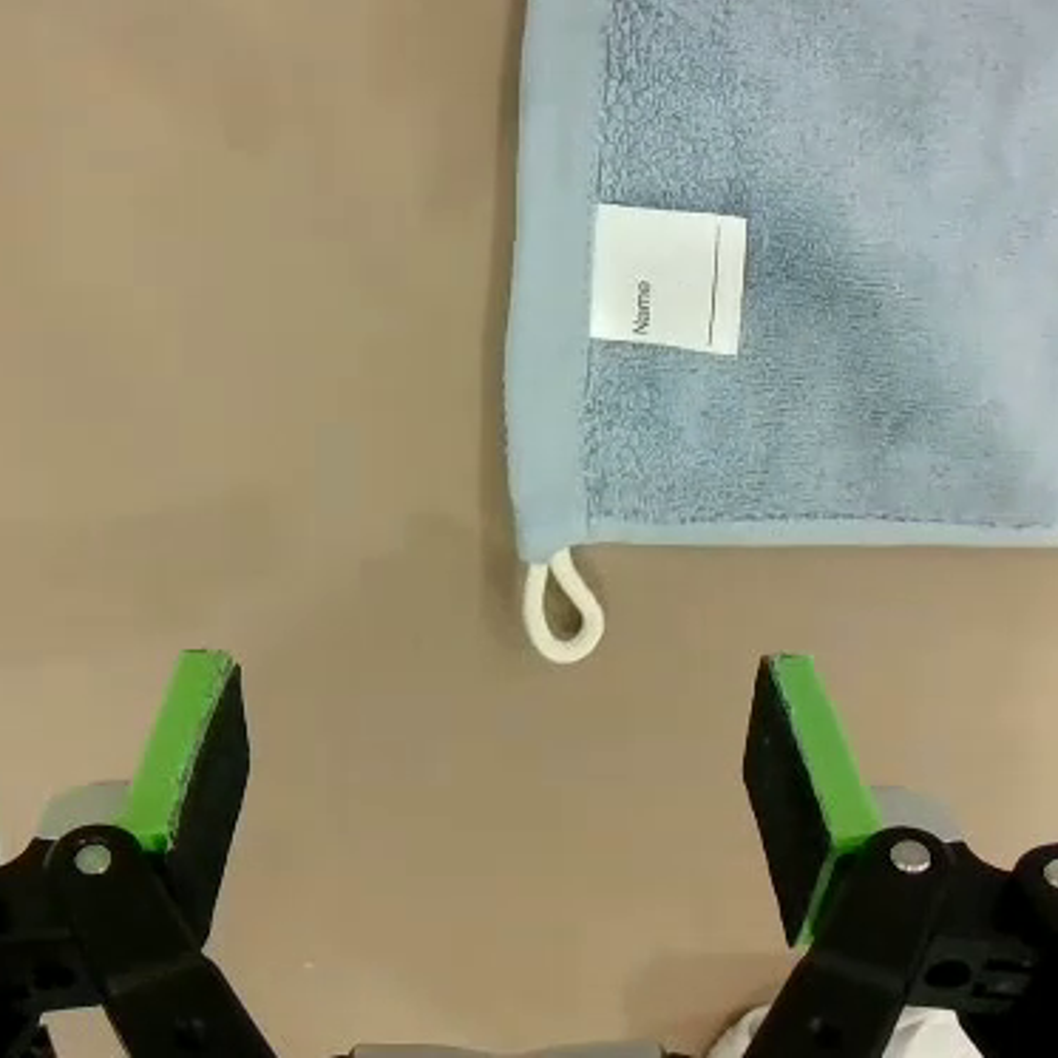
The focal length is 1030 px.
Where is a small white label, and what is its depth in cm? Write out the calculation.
Pixel: (667, 279)
Endpoints: (661, 344), (673, 211)
Apparent size = √((673 - 661)² + (344 - 211)²) = 134 px
Actual size ≈ 3.1 cm
Depth = focal length × actual size / apparent size = 1030 × 3.1 / 134 = 23.8 cm
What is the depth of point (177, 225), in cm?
21.5
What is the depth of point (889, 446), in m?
0.250
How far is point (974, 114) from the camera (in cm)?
22.5
